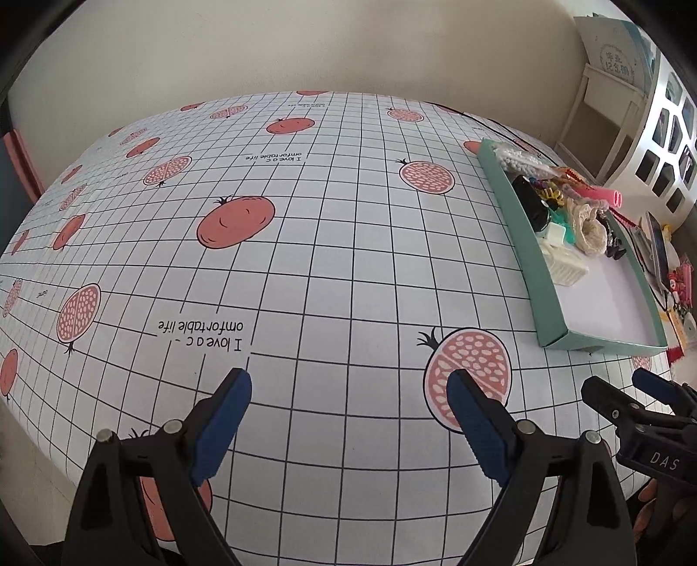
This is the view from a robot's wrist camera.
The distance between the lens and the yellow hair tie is 0.217 meters.
